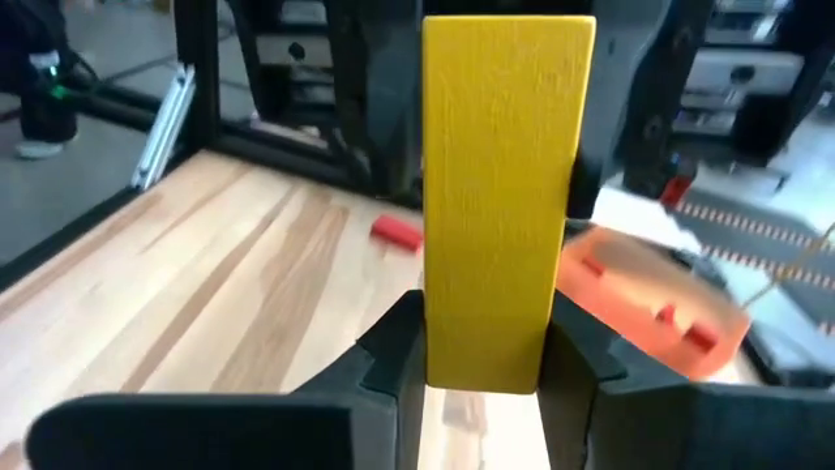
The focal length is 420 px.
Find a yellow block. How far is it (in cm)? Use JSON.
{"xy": [505, 63], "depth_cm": 6.8}
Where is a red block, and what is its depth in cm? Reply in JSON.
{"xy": [389, 229], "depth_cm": 50.8}
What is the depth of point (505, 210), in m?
0.078
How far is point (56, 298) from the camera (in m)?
0.337
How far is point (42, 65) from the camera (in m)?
0.544
